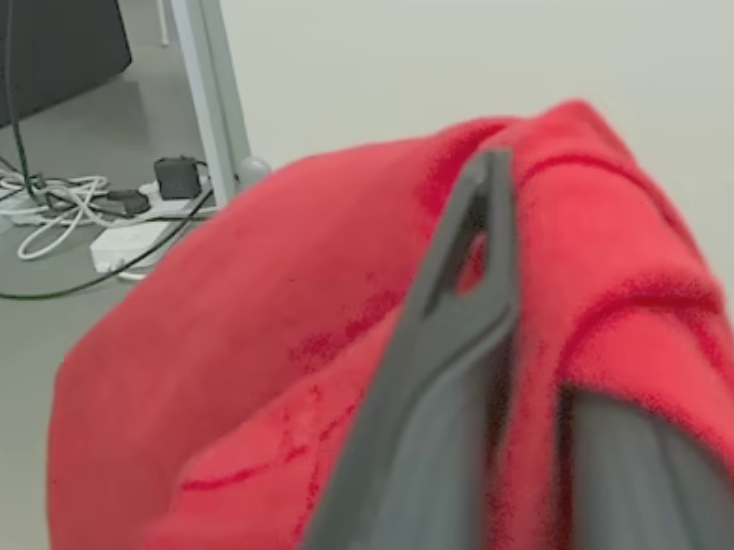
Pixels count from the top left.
The spot at pixel [47, 61] sits 2187 millimeters from the camera.
Depth-wise, of the spot at pixel [509, 72] and the spot at pixel [631, 365], the nearer is the spot at pixel [631, 365].
The 3D distance between the spot at pixel [631, 365] and the spot at pixel [344, 14] comes to 799 millimeters.
Between the spot at pixel [17, 301] and the spot at pixel [344, 14], the one that comes first in depth is the spot at pixel [344, 14].
The 3D distance between the spot at pixel [17, 301] and the spot at pixel [47, 61] comes to 1019 millimeters.
From the viewpoint, the spot at pixel [286, 51] is farther than the spot at pixel [716, 443] by approximately 834 millimeters.
